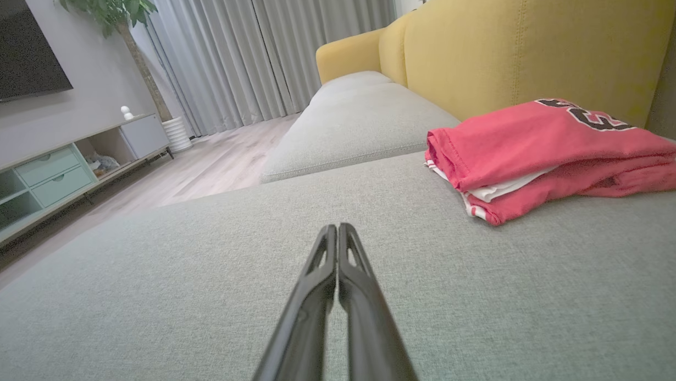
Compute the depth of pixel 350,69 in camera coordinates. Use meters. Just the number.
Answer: 2.7
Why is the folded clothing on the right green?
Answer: The folded clothing isn't green; it is mainly red or pinkish-red.
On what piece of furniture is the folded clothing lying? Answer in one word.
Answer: Sofa
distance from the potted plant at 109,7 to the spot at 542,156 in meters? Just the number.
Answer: 3.7
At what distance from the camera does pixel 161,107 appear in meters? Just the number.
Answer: 3.1
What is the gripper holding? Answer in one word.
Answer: Nothing
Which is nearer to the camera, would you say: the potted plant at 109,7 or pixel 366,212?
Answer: pixel 366,212
